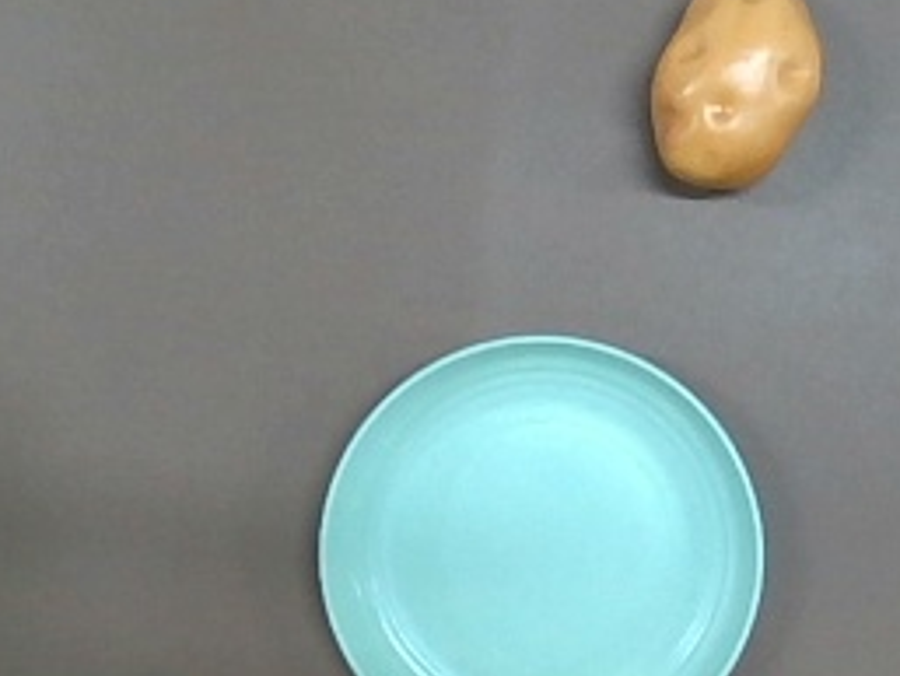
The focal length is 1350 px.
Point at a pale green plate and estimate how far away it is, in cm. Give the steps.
Position in the image: (537, 544)
Endpoints: (320, 555), (761, 555)
Apparent span = 761 - 320 = 441 px
Actual span ≈ 19.6 cm
Depth = focal length * actual span / apparent span = 1350 * 19.6 / 441 = 60.0 cm
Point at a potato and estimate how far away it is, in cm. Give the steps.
Position in the image: (740, 64)
Endpoints: (670, 45), (806, 118)
Apparent span = sqrt((806 - 670)^2 + (118 - 45)^2) = 154 px
Actual span ≈ 6.4 cm
Depth = focal length * actual span / apparent span = 1350 * 6.4 / 154 = 56.1 cm
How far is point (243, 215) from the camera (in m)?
0.61
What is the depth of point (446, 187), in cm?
60.5
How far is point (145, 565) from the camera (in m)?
0.63
